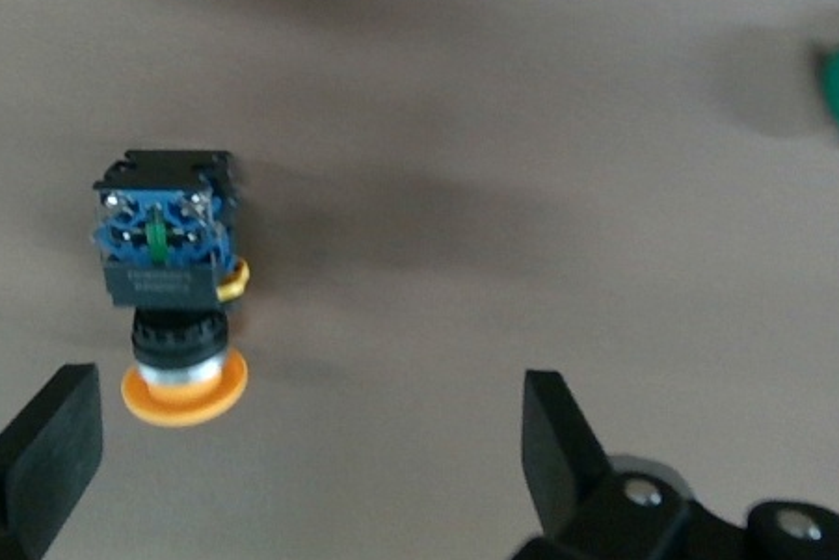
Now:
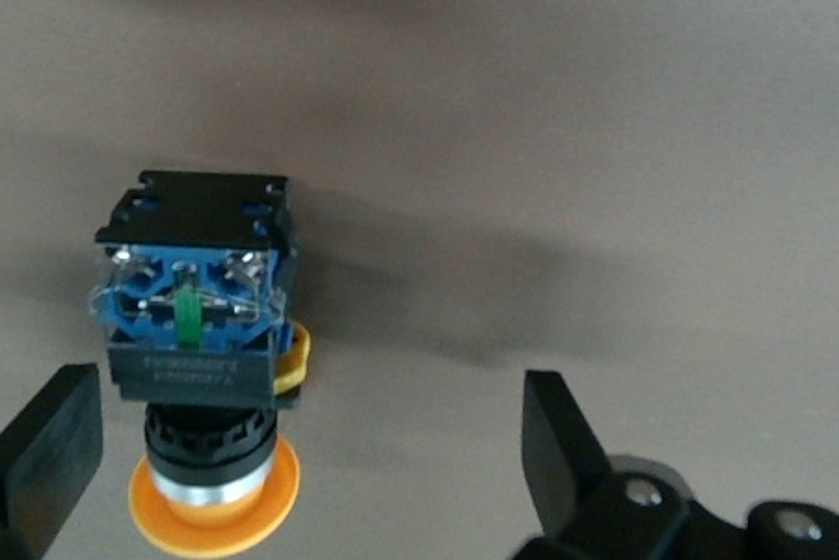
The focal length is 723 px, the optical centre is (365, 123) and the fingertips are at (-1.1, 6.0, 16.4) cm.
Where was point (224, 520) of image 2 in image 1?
[187, 396]
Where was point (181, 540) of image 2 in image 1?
[156, 410]
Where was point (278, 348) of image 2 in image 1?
[221, 266]
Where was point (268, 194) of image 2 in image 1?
[213, 161]
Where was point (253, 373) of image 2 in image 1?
[203, 282]
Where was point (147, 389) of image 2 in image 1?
[131, 297]
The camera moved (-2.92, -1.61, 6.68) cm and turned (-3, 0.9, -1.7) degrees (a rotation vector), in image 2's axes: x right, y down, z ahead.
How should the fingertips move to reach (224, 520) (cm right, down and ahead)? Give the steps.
Same point in image 1: (187, 396)
Lens distortion: small
Without the rotation = (187, 396) rotated by (3, -0.9, 1.7) degrees = (171, 349)
Disparity in y = 349 - 520 = -171 px
Pixels from centre = 349 - 123 = 226 px
Depth = (focal length · move down - pixels from centre · move ahead) / disparity = (723 · (-1.61) - 226 · 6.68) / (-171) = (-1164.03 - 1509.68) / (-171) = -2673.71 / (-171) = 15.6 cm
Right of the camera = (x - centre x) · depth / focal length = (224 - 365) · 15.6 / 723 = -3.0 cm
Down from the camera = (y - centre y) · depth / focal length = (520 - 123) · 15.6 / 723 = 8.6 cm
Offset = (right, down, depth) - fingertips = (-3.0, 8.6, 15.6) - (-1.1, 6.0, 16.4) = (-1.9, 2.6, -0.8) cm
Between the fingers? no
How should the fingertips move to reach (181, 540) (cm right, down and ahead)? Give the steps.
Same point in image 1: (156, 410)
Lens distortion: small
Without the rotation = (156, 410) rotated by (3, -0.9, 1.7) degrees = (140, 362)
Disparity in y = 362 - 540 = -178 px
Pixels from centre = 362 - 123 = 239 px
Depth = (focal length · move down - pixels from centre · move ahead) / disparity = (723 · (-1.61) - 239 · 6.68) / (-178) = (-1164.03 - 1596.52) / (-178) = -2760.55 / (-178) = 15.5 cm
Right of the camera = (x - centre x) · depth / focal length = (181 - 365) · 15.5 / 723 = -3.9 cm
Down from the camera = (y - centre y) · depth / focal length = (540 - 123) · 15.5 / 723 = 8.9 cm
Offset = (right, down, depth) - fingertips = (-3.9, 8.9, 15.5) - (-1.1, 6.0, 16.4) = (-2.8, 2.9, -0.9) cm
Between the fingers? no
